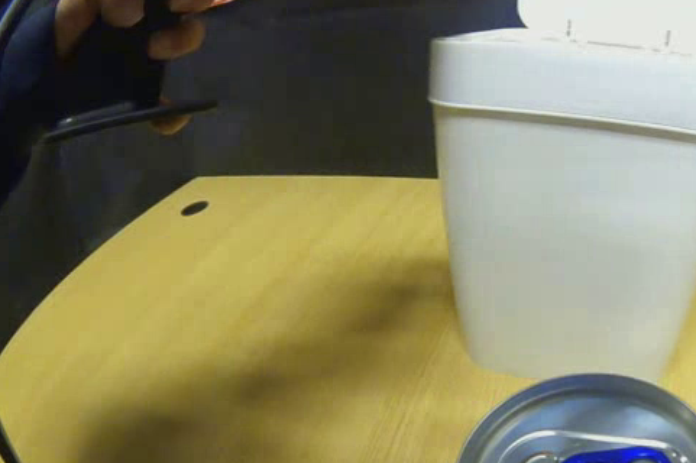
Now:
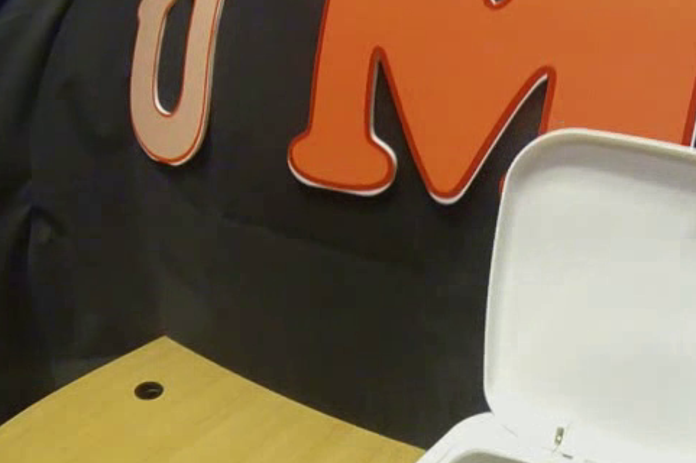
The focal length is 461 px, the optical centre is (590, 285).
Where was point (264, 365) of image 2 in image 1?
[303, 149]
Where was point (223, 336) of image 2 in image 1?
[263, 138]
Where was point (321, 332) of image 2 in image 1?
[365, 85]
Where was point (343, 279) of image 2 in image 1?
[389, 31]
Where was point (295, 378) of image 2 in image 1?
[335, 148]
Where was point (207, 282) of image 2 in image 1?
[252, 89]
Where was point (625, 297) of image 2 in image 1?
out of view
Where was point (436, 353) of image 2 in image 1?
hidden
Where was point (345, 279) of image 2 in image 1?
[391, 31]
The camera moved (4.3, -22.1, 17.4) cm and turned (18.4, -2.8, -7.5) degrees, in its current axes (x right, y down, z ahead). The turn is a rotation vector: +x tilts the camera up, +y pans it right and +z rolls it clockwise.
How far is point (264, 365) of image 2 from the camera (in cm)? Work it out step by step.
Match in image 1: (303, 149)
Lens distortion: too large to triangulate
Estimated depth ~ 51.0 cm
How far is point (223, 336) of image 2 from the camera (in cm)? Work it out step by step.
Match in image 1: (263, 138)
Lens distortion: too large to triangulate
Estimated depth ~ 50.1 cm
